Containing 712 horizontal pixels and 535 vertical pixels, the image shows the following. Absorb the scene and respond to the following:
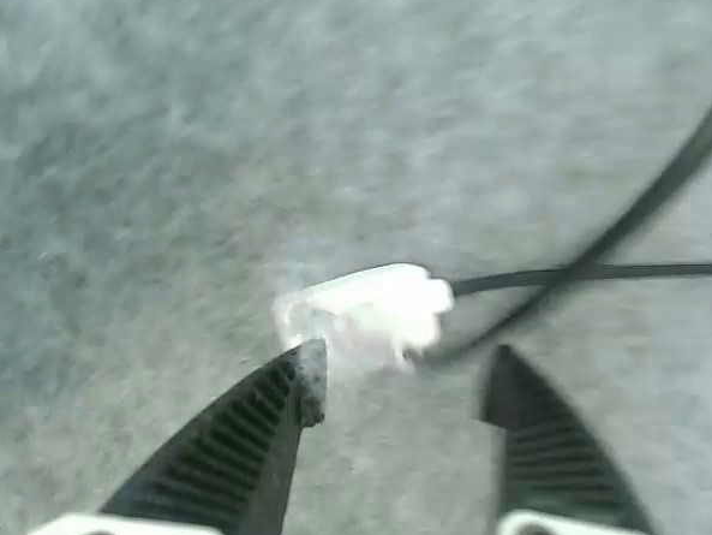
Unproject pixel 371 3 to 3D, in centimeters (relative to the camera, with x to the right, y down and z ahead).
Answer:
(0.4, -7.2, 14.9)

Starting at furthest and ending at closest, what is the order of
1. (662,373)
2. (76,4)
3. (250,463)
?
(662,373) > (76,4) > (250,463)

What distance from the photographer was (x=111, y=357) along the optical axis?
181 millimetres

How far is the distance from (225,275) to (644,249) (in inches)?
5.50

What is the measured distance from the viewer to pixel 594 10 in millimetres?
154

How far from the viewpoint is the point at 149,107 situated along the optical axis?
0.510 feet

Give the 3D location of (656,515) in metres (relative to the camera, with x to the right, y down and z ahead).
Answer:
(0.124, 0.103, 0.220)

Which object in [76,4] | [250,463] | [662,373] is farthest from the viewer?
[662,373]

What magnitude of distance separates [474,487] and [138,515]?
0.514ft

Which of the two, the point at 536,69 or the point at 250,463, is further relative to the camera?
the point at 536,69

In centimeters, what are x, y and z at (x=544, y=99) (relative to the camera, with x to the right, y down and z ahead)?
(5.7, -5.0, 16.1)

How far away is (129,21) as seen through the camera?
147 mm

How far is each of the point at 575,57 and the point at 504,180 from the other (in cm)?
4.0

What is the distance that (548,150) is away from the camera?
167 millimetres

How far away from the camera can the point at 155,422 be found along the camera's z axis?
0.622ft

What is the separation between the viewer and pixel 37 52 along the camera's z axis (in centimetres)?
14.9

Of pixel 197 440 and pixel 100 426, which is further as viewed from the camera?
pixel 100 426

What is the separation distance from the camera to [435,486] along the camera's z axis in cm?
20.6

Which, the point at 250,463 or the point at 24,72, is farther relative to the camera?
the point at 24,72

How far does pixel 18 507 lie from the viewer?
19.7 centimetres

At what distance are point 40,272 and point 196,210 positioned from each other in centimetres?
5.2

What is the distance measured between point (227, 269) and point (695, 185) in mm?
155

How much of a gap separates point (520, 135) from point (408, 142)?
0.113 feet
